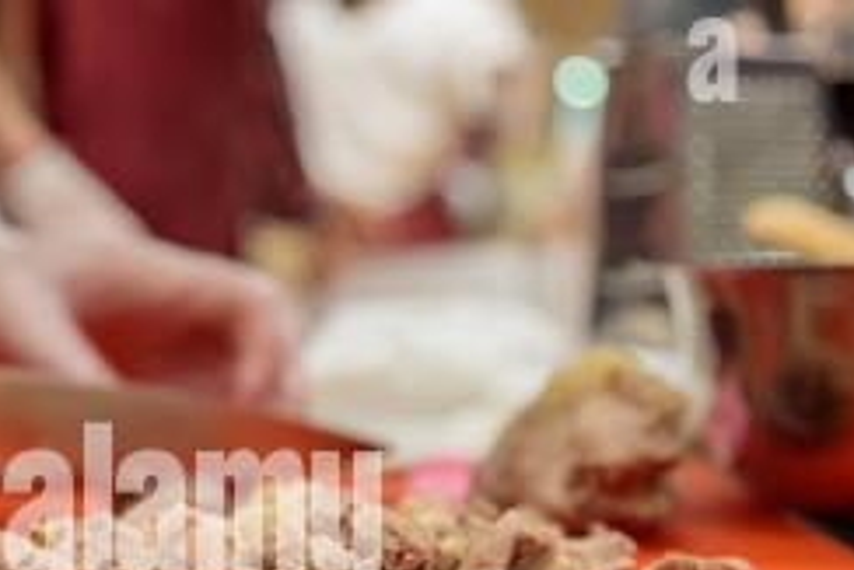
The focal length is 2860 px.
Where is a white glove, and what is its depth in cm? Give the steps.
Position in the image: (152, 288)
Opposite edges: (1, 180), (292, 389)
Size in the image = sqrt((292 - 1)^2 + (389 - 180)^2) = 358 px
Physical size ≈ 14.1 cm
Depth = focal length * physical size / size in the image = 2860 * 14.1 / 358 = 112.6 cm
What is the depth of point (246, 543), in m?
0.655
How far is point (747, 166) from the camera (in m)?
1.182
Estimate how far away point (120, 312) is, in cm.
112.1
